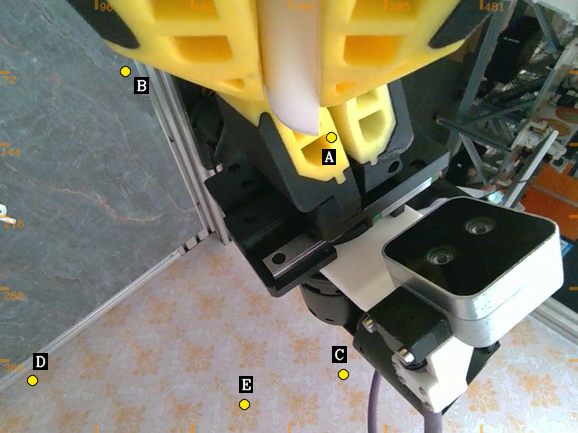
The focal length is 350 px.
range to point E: 56.9 cm
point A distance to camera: 12.5 cm
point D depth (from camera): 61.6 cm
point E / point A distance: 56.0 cm
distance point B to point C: 54.9 cm
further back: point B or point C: Point C
